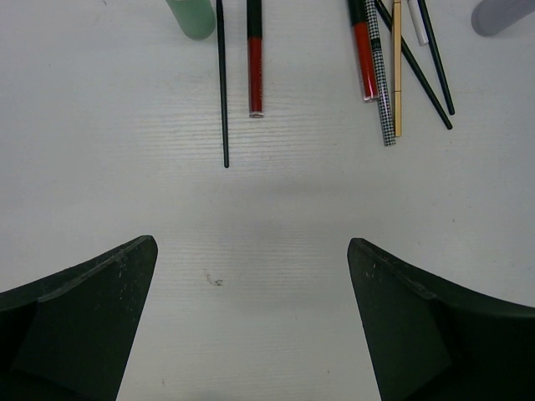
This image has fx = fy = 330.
Operator: Counting objects from the left edge of the photo, would the thin black pencil at (410, 54) be counted before the green bottle at (194, 14)?
[A] yes
[B] no
Robot: B
Operator: Would moving the green bottle at (194, 14) a bit to the left, as the camera sees it, bring it sideways closer to the thin black pencil at (410, 54)?
[A] no
[B] yes
Robot: A
